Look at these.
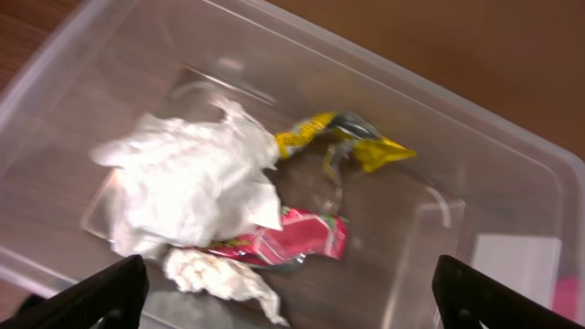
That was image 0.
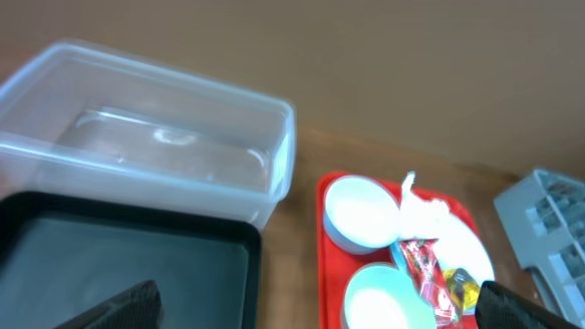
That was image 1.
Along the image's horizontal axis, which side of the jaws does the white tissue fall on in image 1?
right
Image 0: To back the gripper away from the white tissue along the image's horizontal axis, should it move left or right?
right
